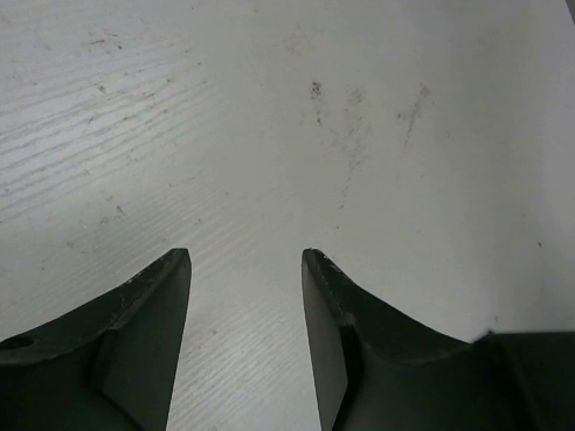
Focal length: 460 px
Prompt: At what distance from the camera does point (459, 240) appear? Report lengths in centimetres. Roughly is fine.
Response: 31 cm.

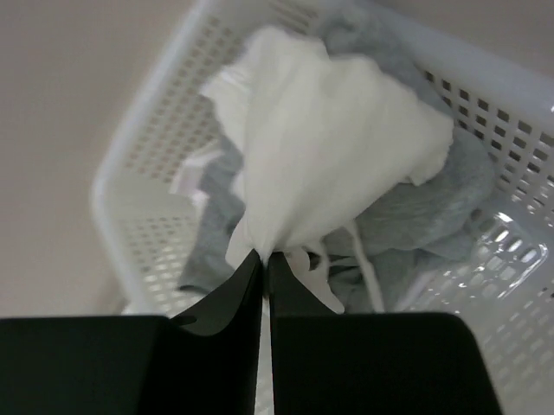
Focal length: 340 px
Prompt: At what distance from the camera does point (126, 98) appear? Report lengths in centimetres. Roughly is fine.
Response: 29 cm.

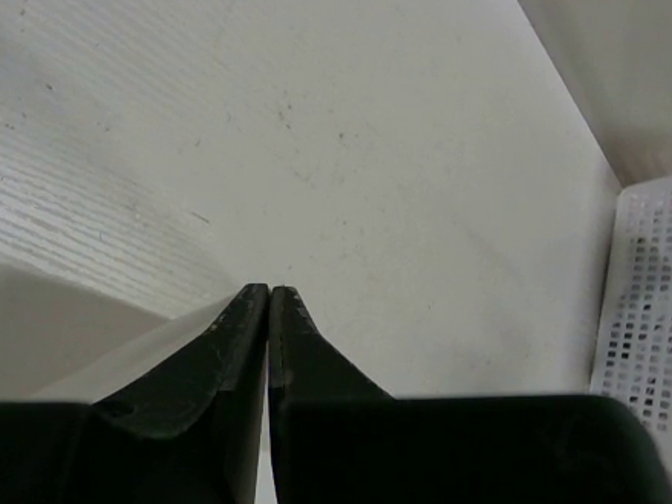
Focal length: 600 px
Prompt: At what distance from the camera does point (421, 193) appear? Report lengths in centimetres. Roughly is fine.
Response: 37 cm.

